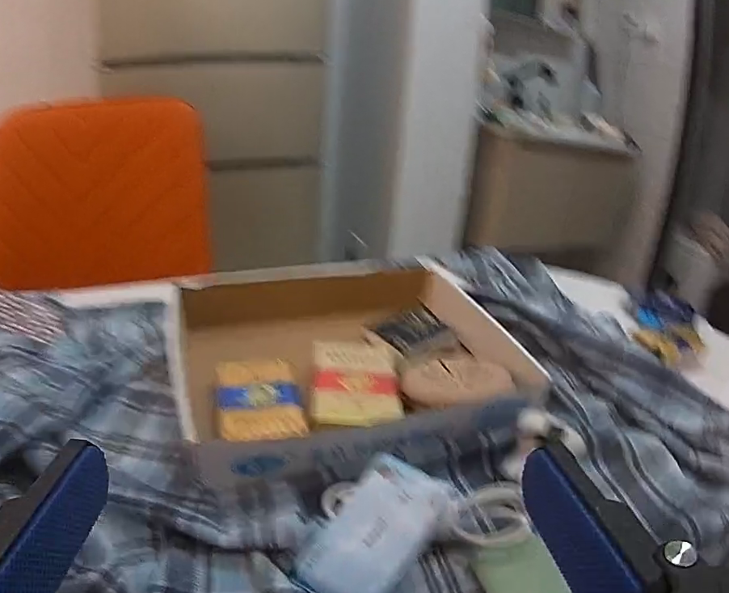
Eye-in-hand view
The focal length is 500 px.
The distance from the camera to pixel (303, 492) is 25.5 cm.
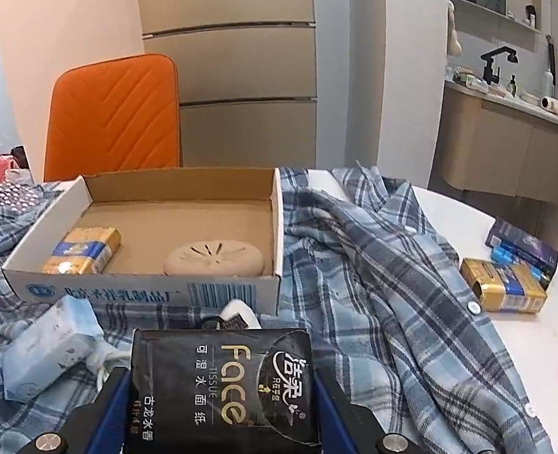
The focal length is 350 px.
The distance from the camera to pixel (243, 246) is 29.0 cm.
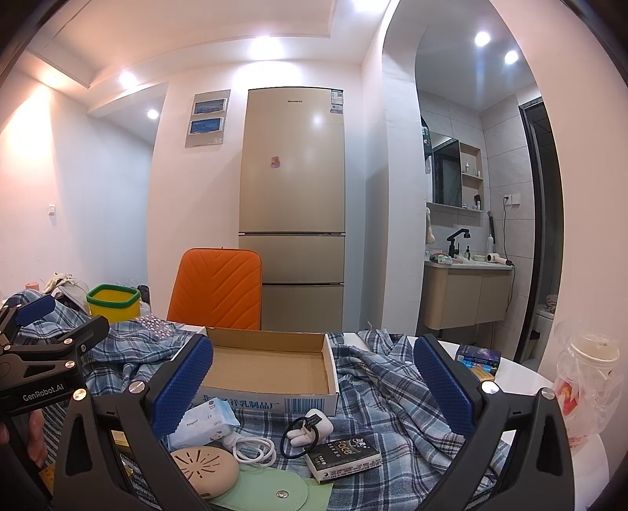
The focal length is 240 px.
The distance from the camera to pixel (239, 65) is 142.1 cm.
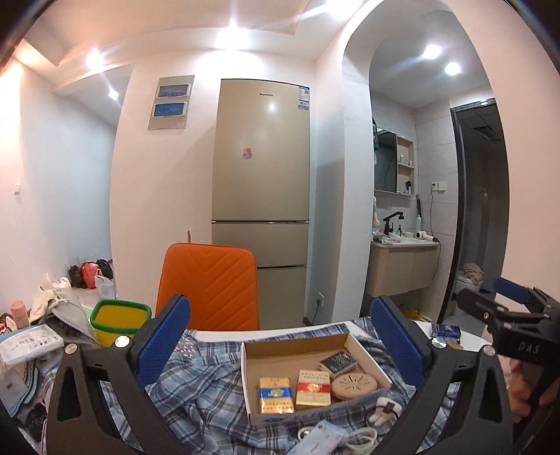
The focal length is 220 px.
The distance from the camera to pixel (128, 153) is 129.1 cm.
